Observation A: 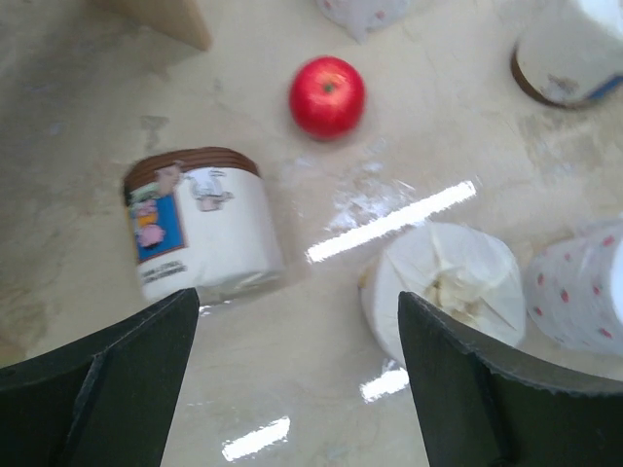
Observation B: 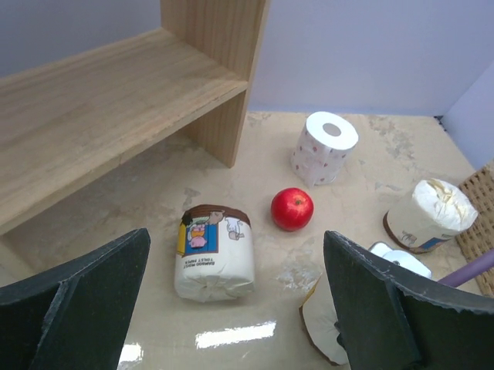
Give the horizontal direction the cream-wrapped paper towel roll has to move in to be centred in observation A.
Left.
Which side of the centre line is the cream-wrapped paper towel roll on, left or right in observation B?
Right.
